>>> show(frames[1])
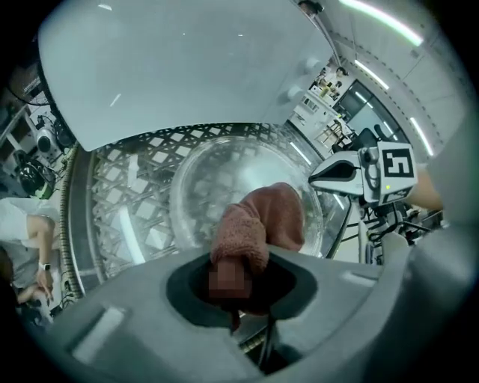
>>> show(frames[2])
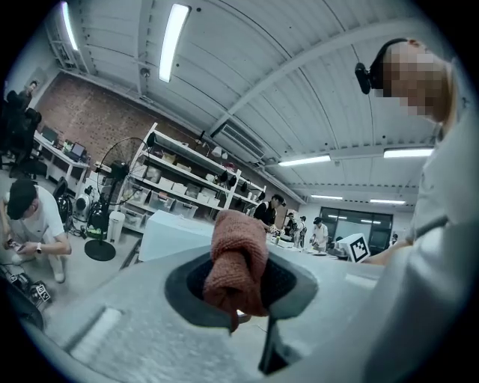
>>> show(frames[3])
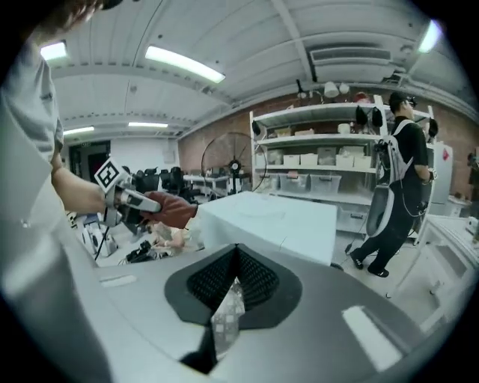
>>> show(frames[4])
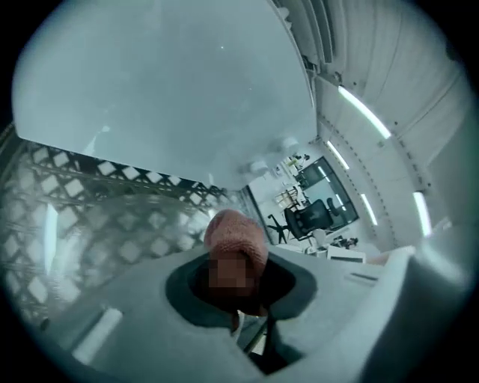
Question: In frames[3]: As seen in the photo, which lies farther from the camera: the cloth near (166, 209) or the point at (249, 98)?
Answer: point at (249, 98)

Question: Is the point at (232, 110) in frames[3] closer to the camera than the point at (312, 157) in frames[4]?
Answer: Yes

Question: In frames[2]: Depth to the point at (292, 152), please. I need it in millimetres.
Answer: 2730

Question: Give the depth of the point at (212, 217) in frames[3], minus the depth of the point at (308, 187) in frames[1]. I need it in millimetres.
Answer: 139

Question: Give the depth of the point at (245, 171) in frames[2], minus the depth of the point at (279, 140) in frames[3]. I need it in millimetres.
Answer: 1978

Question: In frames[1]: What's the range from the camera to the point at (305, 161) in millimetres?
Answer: 295

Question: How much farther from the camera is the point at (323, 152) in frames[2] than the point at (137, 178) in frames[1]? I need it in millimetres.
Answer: 2046

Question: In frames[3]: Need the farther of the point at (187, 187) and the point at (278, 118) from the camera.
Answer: point at (187, 187)

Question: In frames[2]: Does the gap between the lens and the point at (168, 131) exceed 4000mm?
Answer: No

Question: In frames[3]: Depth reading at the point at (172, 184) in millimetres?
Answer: 3124

